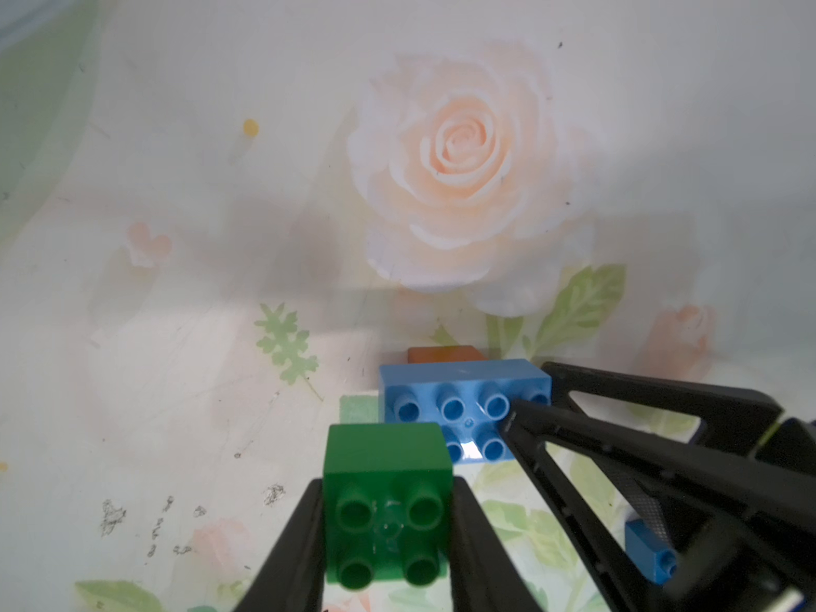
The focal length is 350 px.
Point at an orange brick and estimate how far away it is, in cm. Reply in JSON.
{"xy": [419, 354], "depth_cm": 16.5}
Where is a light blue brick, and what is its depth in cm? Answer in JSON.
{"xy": [461, 395], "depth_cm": 13.5}
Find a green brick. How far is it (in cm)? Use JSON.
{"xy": [388, 466], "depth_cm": 8.5}
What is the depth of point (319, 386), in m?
0.16
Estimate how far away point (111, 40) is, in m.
0.13
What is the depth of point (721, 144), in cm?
17.3
